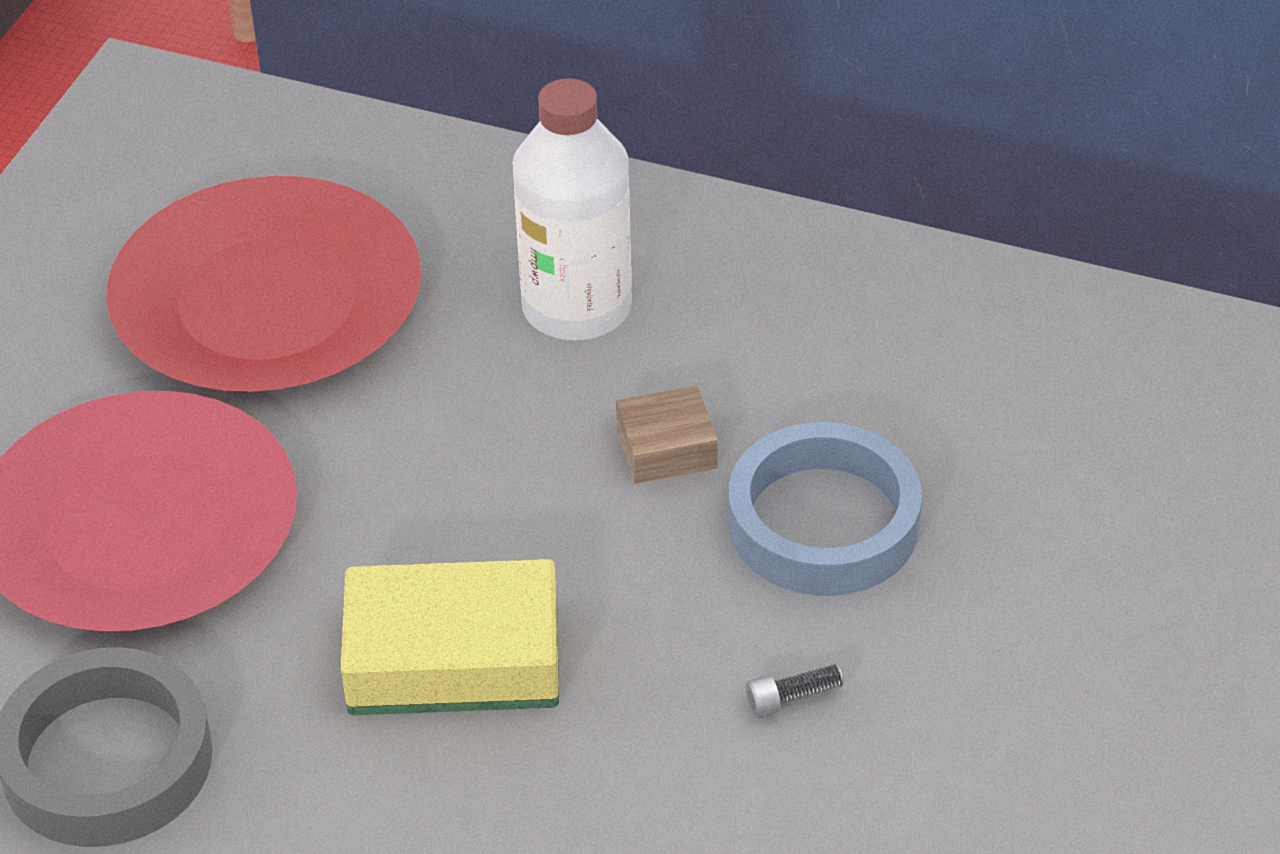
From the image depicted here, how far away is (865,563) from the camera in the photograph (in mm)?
1390

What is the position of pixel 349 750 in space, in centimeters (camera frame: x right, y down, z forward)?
(-13.9, 15.5, 134.1)

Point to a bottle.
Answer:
(573, 218)

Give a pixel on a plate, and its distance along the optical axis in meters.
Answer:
(263, 283), 1.561 meters

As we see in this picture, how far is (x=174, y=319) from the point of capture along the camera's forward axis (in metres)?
1.54

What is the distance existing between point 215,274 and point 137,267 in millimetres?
43

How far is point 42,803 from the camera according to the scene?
1.29 meters

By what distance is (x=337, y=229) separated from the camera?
1583 mm

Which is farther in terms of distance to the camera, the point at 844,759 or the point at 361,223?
the point at 361,223

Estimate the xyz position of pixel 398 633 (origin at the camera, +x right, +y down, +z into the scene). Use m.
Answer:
(-0.116, 0.099, 1.344)

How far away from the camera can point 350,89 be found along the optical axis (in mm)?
1956

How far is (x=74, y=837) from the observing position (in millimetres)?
1300

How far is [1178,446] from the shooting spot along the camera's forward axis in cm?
147.0

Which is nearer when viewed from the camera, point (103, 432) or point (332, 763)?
point (332, 763)

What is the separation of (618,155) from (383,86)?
1.667 feet

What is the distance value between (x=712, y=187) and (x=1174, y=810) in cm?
48.8

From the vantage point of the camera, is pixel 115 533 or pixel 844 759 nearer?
pixel 844 759

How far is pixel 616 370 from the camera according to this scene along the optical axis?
1.51m

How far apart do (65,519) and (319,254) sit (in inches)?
9.02
